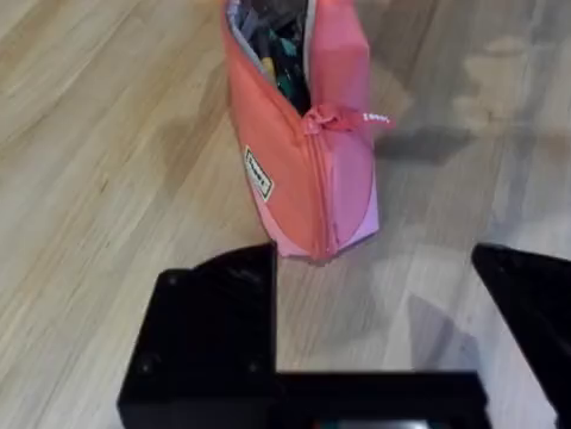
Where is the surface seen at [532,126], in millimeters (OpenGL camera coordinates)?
(210, 75, -374)

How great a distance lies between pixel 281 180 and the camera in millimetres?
271

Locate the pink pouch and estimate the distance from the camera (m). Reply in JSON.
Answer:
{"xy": [311, 142], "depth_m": 0.246}

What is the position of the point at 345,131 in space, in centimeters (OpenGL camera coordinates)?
(3.6, 5.0, -26.2)

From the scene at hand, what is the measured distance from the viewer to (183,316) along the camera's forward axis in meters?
0.14

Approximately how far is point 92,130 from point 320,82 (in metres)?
0.20

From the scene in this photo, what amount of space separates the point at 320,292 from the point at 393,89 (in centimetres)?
19.8

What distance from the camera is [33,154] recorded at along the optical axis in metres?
0.34

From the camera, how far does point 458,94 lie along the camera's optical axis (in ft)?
1.27

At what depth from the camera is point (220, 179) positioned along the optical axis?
0.34m

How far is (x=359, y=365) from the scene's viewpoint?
28.1 centimetres

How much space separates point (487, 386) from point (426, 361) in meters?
0.04

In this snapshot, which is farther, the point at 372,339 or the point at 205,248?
the point at 205,248

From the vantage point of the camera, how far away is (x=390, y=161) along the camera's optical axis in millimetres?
353

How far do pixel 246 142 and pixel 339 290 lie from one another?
0.398 ft

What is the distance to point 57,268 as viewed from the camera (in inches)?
11.92

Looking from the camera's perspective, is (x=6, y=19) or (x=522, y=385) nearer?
(x=522, y=385)

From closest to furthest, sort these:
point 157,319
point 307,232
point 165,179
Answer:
point 157,319 < point 307,232 < point 165,179
